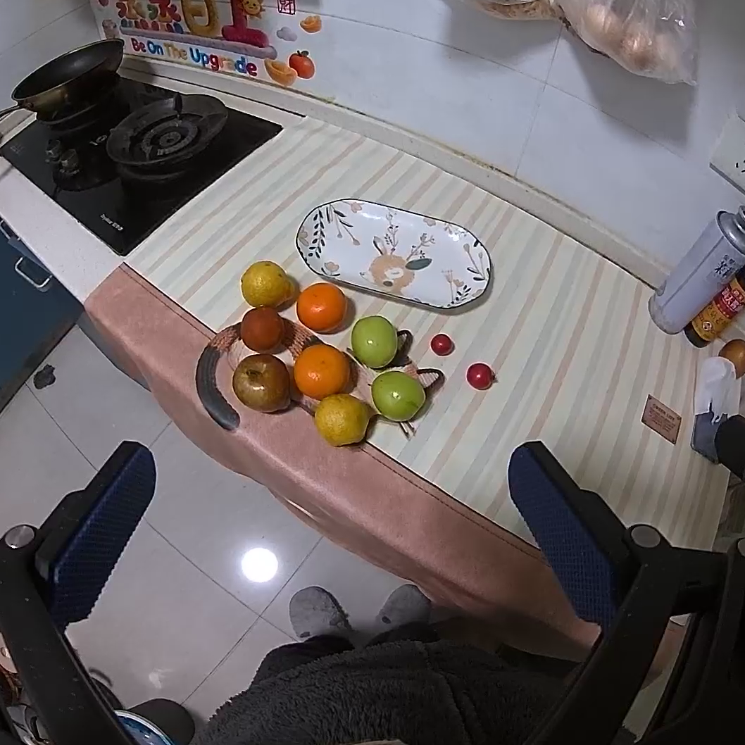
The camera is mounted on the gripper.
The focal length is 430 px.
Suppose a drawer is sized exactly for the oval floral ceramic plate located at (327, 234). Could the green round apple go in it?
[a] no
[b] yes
[b] yes
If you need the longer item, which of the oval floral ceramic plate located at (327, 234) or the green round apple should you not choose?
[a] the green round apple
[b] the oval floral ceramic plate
[a] the green round apple
